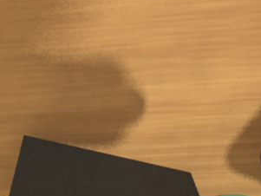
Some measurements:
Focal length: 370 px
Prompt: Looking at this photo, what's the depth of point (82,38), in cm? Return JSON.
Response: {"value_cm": 16.2}

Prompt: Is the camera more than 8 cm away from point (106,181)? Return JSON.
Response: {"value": true}

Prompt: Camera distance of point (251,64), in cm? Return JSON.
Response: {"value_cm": 17.8}

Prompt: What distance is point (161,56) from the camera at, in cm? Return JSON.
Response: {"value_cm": 17.1}

